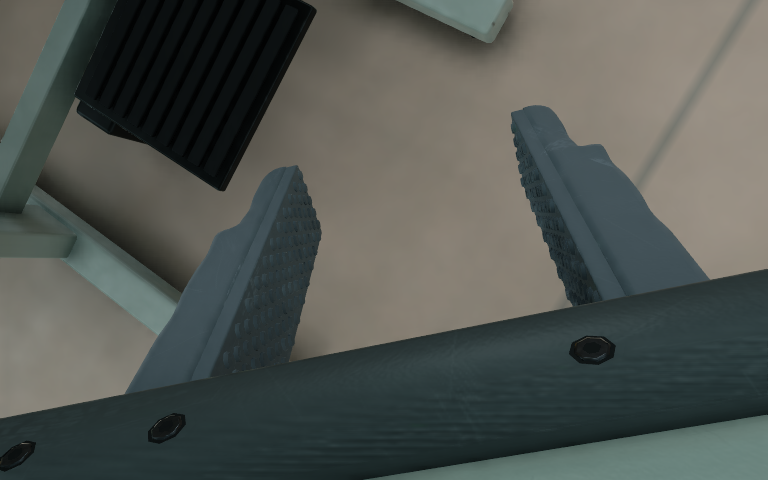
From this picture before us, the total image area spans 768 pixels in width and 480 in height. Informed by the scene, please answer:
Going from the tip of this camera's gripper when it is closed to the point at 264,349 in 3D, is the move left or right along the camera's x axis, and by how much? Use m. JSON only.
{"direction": "left", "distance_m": 0.033}

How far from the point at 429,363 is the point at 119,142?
0.870 metres

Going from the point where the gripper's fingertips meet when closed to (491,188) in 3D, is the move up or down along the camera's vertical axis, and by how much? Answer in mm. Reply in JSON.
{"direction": "up", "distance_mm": 37}

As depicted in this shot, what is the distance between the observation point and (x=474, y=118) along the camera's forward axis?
68.5cm

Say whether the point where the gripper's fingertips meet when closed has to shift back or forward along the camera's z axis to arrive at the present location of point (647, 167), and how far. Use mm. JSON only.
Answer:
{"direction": "forward", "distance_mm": 440}

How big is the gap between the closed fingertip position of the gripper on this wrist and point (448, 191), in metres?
0.512

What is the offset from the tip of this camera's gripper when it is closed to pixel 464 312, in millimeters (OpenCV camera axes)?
(80, 99, 496)

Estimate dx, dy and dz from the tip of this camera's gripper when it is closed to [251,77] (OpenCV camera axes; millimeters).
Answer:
(-136, -137, 414)

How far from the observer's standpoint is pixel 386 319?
0.710 meters

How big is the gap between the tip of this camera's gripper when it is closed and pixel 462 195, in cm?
50.9

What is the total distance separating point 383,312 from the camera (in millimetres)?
712

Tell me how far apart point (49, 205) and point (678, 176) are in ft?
2.499

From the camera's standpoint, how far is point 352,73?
0.736m

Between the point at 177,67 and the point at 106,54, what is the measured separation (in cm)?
9.4

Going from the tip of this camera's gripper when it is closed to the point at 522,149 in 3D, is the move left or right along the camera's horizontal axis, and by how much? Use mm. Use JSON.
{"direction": "right", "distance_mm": 27}

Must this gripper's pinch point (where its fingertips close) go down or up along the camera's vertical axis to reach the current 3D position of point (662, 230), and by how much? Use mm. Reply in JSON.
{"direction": "down", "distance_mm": 18}

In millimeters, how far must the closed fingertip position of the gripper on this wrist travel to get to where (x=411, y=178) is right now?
525

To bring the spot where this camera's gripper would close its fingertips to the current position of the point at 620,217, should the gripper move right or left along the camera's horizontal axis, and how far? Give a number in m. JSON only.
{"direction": "right", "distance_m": 0.034}

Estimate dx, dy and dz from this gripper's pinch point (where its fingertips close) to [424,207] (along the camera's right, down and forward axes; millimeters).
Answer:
(38, -17, 516)

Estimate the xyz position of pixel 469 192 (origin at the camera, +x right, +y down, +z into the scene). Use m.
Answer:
(0.094, -0.052, 0.684)
